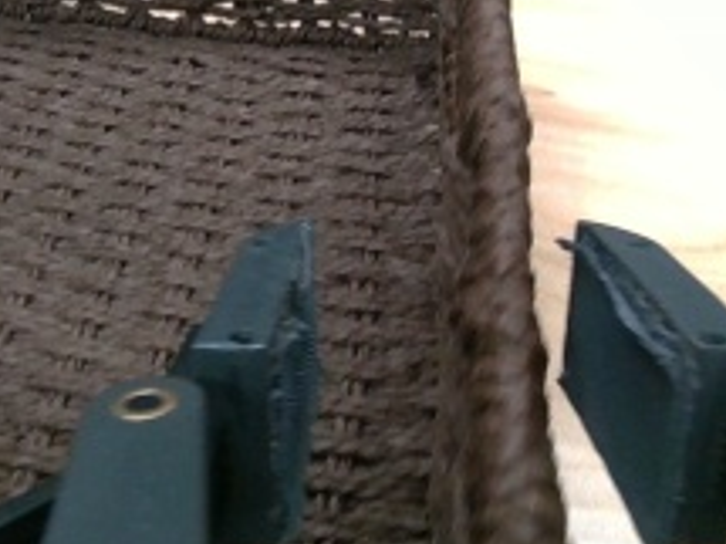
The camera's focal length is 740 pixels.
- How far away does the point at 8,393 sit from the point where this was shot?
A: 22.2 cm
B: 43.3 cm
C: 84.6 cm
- A
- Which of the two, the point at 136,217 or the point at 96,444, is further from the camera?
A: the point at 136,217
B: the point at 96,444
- A
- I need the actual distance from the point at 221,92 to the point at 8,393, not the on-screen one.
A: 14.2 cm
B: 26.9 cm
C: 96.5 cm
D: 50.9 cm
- A
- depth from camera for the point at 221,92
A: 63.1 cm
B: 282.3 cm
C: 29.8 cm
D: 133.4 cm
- C
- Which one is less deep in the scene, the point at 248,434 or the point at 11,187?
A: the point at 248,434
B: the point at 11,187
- A
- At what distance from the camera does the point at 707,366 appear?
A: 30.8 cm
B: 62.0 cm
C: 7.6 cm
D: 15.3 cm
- C
